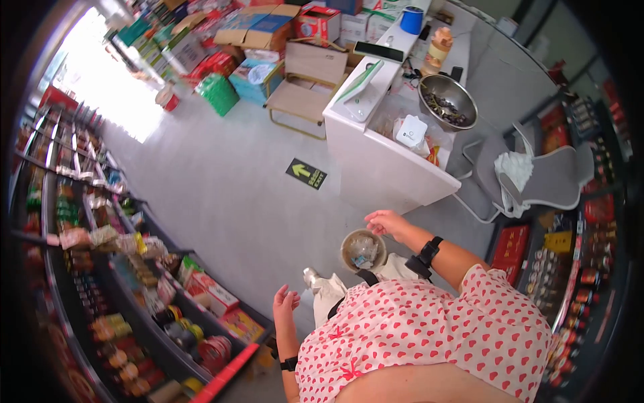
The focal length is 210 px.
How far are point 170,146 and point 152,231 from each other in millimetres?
805

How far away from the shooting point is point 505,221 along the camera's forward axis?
1.019 meters

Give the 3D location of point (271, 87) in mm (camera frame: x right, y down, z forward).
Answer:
(-366, -834, 1201)

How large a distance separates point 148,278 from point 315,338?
1.067 m

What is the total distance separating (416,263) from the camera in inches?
17.58

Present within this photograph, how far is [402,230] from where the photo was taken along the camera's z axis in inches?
18.77

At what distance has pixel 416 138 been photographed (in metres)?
0.550

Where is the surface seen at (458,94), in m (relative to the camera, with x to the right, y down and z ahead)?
(0.493, -0.424, 0.554)

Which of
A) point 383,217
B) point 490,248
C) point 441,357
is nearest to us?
point 441,357

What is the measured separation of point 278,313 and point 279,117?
4.630 feet

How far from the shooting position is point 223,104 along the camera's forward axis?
135.0cm

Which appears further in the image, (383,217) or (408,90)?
(408,90)

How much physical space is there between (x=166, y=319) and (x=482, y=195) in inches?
84.27

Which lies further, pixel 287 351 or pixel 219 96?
pixel 219 96

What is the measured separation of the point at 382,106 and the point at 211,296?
1306 millimetres

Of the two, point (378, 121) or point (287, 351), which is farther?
point (378, 121)

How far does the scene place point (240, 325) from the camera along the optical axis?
989 millimetres

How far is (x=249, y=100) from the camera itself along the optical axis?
1.417 meters

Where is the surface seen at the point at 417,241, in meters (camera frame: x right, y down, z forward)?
(0.220, 0.076, 0.451)

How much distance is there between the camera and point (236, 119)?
148.0cm

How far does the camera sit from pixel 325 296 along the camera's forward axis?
2.717 feet

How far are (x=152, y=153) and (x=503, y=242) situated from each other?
3.064 m

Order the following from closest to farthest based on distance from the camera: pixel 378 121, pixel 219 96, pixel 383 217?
pixel 383 217
pixel 378 121
pixel 219 96
